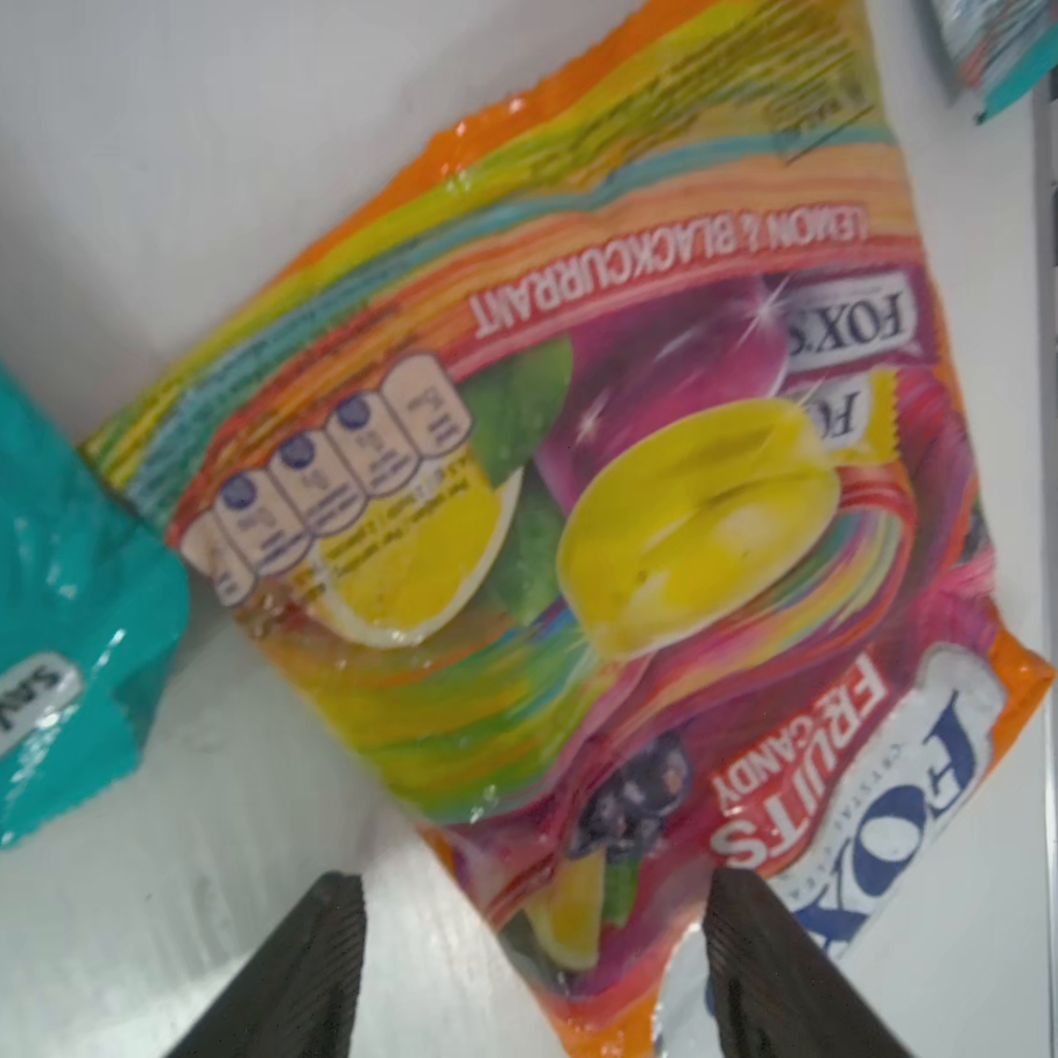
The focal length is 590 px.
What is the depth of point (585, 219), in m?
0.086
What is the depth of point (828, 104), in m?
0.095
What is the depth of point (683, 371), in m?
0.089
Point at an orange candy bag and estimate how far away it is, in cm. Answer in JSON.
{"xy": [618, 512], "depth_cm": 9.0}
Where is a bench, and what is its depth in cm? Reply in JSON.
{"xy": [252, 184], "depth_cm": 8.1}
